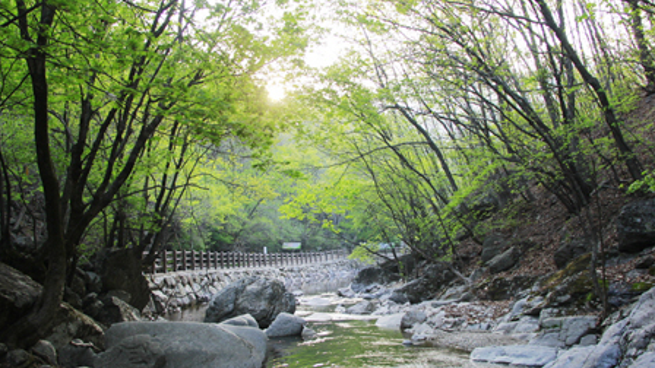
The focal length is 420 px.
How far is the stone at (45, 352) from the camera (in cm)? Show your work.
Endpoints: (32, 345), (57, 363)
Real size ~ 34.2 cm
Apparent size = sqrt((57 - 32)**2 + (363 - 345)**2) = 31 px
Distance = focal length * real size / apparent size = 420 * 34.2 / 31 = 463.4 cm
